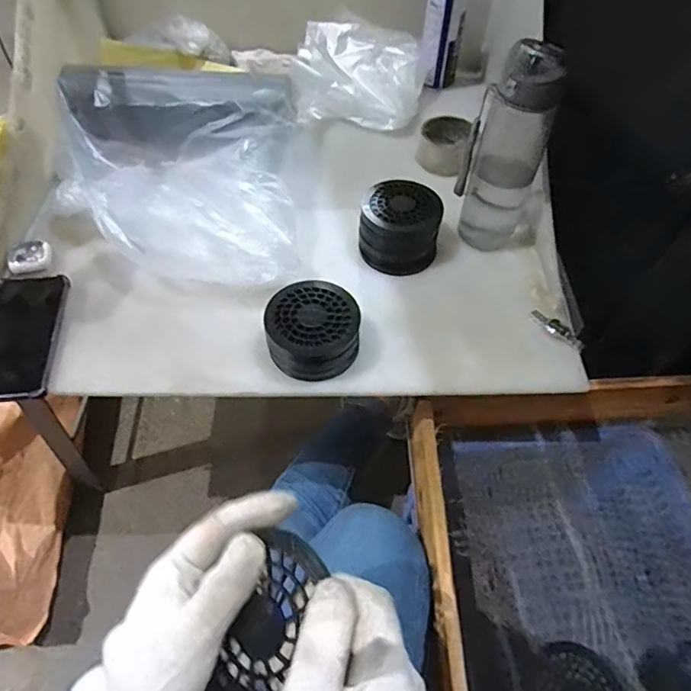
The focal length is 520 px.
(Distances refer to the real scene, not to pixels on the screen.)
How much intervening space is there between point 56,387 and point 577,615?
0.754 meters

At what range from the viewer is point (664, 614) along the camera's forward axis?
2.226 ft

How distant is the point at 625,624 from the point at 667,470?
251mm

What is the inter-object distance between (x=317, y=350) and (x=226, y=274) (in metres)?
0.152

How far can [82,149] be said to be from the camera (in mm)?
677

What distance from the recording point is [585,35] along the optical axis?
805mm

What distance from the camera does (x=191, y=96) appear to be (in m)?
0.679

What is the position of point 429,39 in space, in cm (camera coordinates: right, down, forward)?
(13.2, -48.5, 81.8)

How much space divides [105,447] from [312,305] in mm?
547

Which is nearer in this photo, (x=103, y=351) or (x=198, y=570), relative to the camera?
(x=198, y=570)

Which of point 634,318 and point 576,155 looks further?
point 576,155

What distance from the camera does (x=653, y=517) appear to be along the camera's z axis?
69.1 centimetres

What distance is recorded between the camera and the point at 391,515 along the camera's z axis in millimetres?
543

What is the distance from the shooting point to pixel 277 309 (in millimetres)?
538

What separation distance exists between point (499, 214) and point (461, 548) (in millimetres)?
516

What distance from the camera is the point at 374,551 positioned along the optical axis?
0.504 metres

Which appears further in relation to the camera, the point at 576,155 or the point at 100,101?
the point at 576,155

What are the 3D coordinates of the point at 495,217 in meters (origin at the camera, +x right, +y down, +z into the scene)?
(0.190, -0.162, 0.653)

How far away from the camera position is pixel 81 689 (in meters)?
0.261

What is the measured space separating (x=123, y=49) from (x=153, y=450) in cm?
64.4

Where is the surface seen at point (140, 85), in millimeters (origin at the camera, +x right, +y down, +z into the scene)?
(-266, -339, 671)

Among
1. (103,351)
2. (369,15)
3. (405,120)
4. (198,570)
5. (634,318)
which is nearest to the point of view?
(198,570)

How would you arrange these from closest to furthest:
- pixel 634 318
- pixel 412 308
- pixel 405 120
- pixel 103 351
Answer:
pixel 103 351, pixel 412 308, pixel 634 318, pixel 405 120
